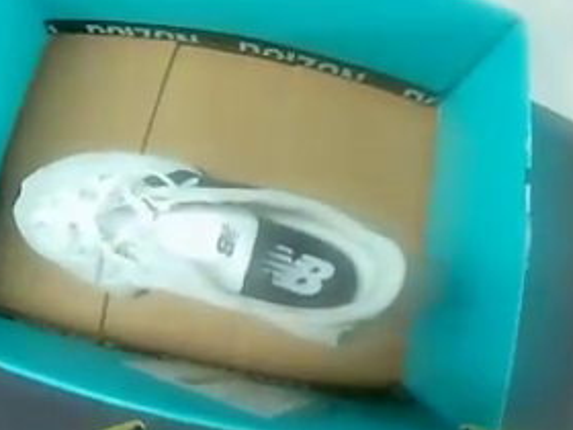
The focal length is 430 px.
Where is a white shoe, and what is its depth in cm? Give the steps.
Location: (138, 224)
Opposite edges: (196, 298), (223, 182)
Size in the image = √((223 − 196)² + (298 − 182)²) = 119 px
True size ≈ 7.3 cm
Distance = focal length × true size ÷ size in the image = 430 × 7.3 ÷ 119 = 26.4 cm
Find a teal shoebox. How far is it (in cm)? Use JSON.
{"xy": [346, 9], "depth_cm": 27.2}
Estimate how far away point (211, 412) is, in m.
0.204
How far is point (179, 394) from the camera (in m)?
0.227
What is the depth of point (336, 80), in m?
0.367
